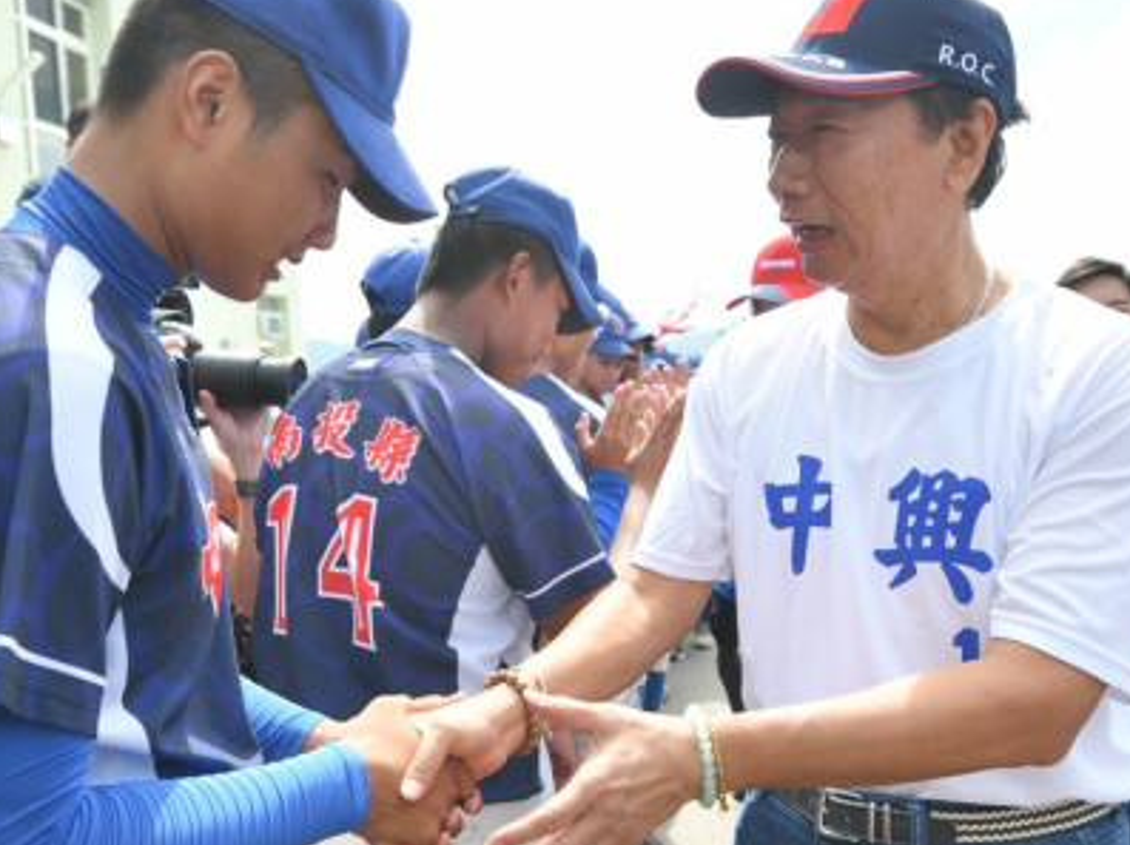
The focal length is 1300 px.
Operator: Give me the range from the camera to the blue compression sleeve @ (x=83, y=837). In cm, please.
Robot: Around 80.2cm
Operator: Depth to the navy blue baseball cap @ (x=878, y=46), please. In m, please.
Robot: Around 1.082m
